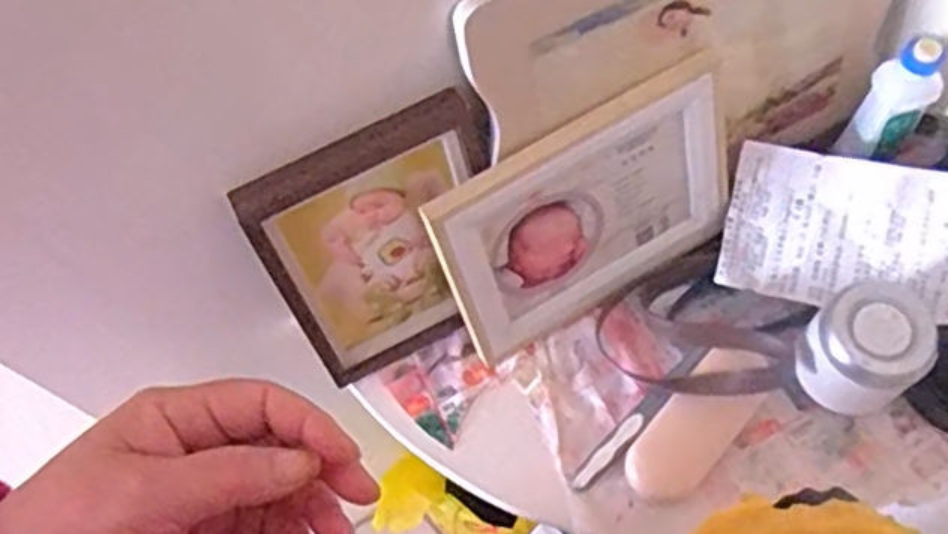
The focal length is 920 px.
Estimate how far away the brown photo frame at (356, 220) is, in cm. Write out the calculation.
Opposite edges: (243, 232), (484, 112)
Physical span ≈ 17.8 cm
Span in the image = sqrt((484 - 243)^2 + (232 - 112)^2) = 269 px
Depth = focal length * physical span / span in the image = 920 * 17.8 / 269 = 60.9 cm
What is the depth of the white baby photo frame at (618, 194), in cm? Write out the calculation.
Opposite edges: (450, 289), (725, 135)
Physical span ≈ 21.4 cm
Span in the image = sqrt((725 - 450)^2 + (289 - 135)^2) = 315 px
Depth = focal length * physical span / span in the image = 920 * 21.4 / 315 = 62.5 cm
